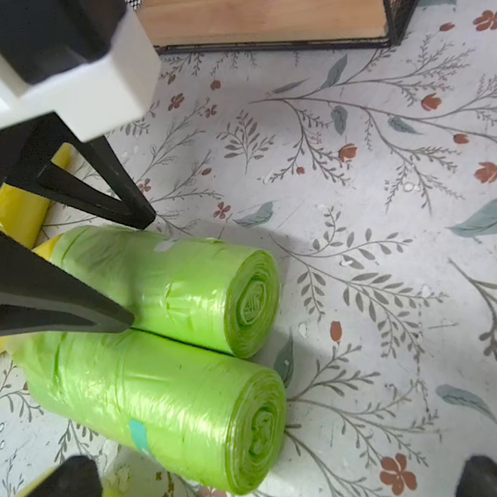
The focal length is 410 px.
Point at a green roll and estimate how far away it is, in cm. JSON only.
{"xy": [199, 291], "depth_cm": 18.6}
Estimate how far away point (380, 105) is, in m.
0.250
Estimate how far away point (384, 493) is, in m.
0.166
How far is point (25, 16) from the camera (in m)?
0.109
